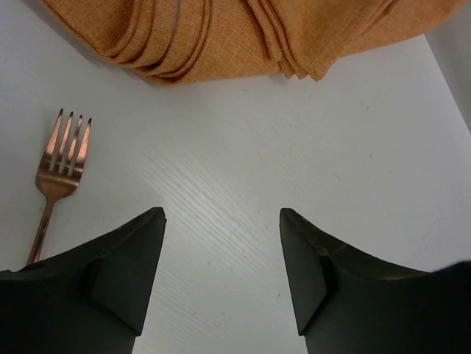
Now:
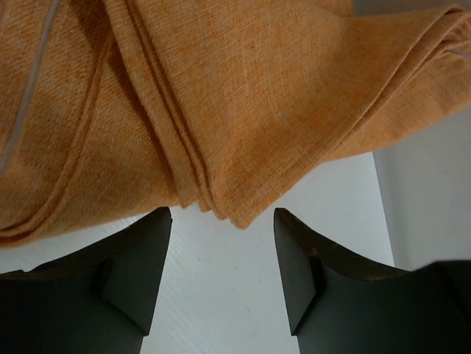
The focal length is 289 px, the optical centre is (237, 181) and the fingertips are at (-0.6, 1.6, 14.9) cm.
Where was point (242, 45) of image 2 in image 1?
out of view
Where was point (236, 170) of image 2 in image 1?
[306, 37]
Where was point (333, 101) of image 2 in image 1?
out of view
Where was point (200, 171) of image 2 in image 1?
[281, 35]
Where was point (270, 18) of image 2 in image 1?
out of view
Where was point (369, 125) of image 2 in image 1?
[416, 6]
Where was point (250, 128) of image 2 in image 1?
[310, 9]
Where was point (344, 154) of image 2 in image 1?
[397, 37]
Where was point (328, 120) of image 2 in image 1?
out of view
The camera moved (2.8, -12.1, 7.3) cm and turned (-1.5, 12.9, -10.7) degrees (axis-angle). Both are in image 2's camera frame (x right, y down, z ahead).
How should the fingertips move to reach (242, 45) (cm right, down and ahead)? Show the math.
Match in image 1: out of view, so can't triangulate
Estimated depth ≈ 17.3 cm
Right of the camera = (x - centre x) · depth / focal length = (242 - 237) · 17.3 / 289 = 0.3 cm
Down from the camera = (y - centre y) · depth / focal length = (45 - 181) · 17.3 / 289 = -8.1 cm
Offset = (right, down, depth) - fingertips = (0.3, -8.1, 17.3) - (-0.6, 1.6, 14.9) = (0.9, -9.7, 2.4) cm
Between the fingers? no
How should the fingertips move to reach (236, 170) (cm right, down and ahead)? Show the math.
Match in image 1: (306, 37)
Lens distortion: small
With the camera's turn undone = (306, 37) rotated by (1.5, -12.9, 10.7) degrees = (266, 42)
Disparity in y = 42 - 170 = -128 px
Pixels from centre = 42 - 181 = -139 px
Depth = (focal length · move down - pixels from centre · move ahead) / disparity = (289 · (-12.1) - (-139) · 7.3) / (-128) = (-3496.9 - (-1014.7)) / (-128) = -2482.2 / (-128) = 19.4 cm
Right of the camera = (x - centre x) · depth / focal length = (236 - 237) · 19.4 / 289 = -0.1 cm
Down from the camera = (y - centre y) · depth / focal length = (170 - 181) · 19.4 / 289 = -0.7 cm
Offset = (right, down, depth) - fingertips = (-0.1, -0.7, 19.4) - (-0.6, 1.6, 14.9) = (0.5, -2.3, 4.5) cm
Between the fingers? no
